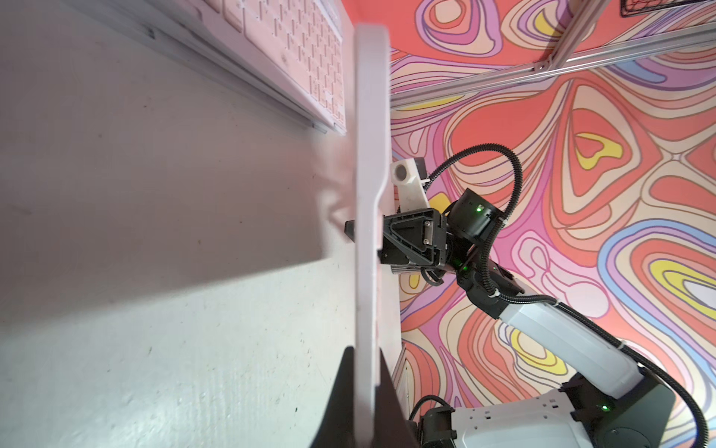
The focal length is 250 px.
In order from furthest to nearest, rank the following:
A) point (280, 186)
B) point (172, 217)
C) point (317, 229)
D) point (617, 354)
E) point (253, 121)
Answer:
point (617, 354) → point (317, 229) → point (280, 186) → point (253, 121) → point (172, 217)

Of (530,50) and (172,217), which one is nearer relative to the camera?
(172,217)

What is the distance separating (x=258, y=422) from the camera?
0.197 m

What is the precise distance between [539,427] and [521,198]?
51.3 centimetres

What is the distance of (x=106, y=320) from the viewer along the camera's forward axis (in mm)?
113

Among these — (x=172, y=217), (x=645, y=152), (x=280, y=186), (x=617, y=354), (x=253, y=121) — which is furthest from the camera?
(x=645, y=152)

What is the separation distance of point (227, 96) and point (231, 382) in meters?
0.191

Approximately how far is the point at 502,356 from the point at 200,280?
81.5cm

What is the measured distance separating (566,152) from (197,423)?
2.916 feet

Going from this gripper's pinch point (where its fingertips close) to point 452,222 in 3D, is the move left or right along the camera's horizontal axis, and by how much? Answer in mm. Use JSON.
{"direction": "right", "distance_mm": 143}

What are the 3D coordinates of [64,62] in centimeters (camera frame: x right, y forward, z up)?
(-12.3, 10.4, 6.2)

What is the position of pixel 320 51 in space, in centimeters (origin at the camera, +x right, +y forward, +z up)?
(-4.2, 26.7, 16.9)

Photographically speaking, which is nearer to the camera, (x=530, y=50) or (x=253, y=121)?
(x=253, y=121)

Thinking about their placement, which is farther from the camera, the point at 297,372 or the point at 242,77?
the point at 297,372

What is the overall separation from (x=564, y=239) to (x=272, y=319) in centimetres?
77.2

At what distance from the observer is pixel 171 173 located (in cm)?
14.3

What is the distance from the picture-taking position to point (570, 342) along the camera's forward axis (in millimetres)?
358

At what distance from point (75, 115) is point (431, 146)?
2.567 feet

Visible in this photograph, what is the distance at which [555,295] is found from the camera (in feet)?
2.204

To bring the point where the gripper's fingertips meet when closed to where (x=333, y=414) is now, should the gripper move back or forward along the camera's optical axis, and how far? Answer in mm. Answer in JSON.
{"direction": "back", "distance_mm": 32}

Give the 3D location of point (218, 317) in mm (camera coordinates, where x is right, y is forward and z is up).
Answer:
(-94, 167, -61)

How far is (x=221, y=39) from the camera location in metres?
0.145

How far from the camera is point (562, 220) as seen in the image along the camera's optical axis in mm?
673

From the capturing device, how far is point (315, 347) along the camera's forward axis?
28.2 cm

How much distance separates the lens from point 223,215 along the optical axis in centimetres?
17.5

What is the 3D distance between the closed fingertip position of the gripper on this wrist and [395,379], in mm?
633

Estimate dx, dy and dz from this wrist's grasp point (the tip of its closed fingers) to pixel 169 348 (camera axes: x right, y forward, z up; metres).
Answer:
(-0.104, 0.042, -0.016)
